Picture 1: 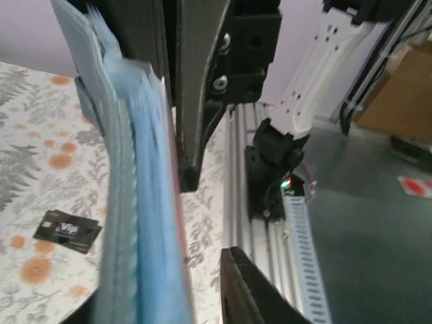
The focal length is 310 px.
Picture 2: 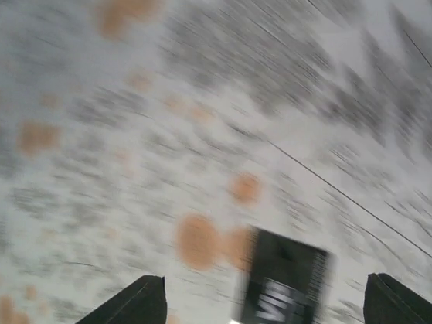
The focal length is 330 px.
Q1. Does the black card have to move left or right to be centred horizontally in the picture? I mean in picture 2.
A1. Left

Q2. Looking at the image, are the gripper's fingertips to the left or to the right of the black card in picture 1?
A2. Right

